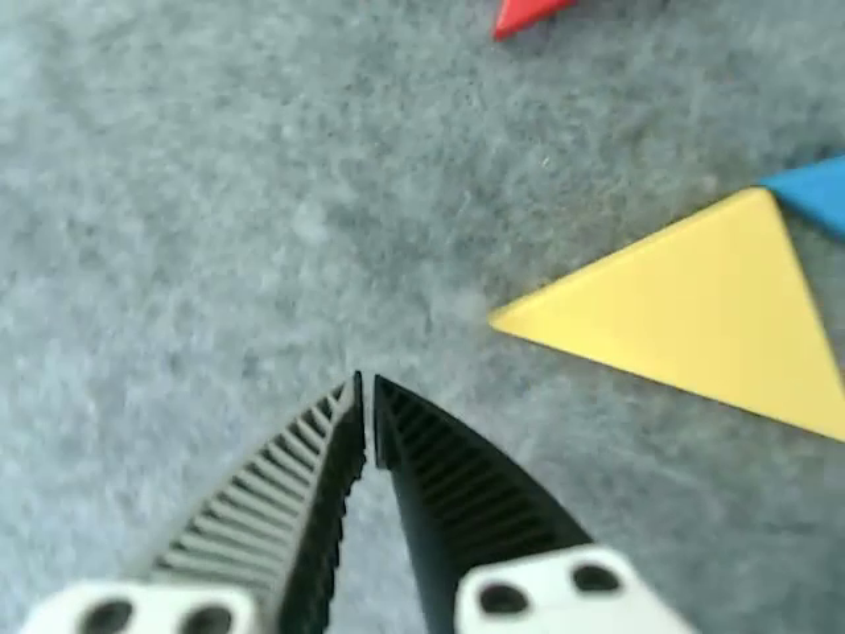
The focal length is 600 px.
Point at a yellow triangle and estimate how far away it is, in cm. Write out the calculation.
Location: (699, 309)
Edge pixels: (666, 381), (724, 199)
Span in the image = sqrt((724 - 666)^2 + (381 - 199)^2) = 191 px
True span: about 4.2 cm
Distance from the camera = focal length * true span / span in the image = 600 * 4.2 / 191 = 13.2 cm
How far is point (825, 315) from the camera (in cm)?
13.8
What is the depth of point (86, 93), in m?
0.13
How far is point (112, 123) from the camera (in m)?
0.13
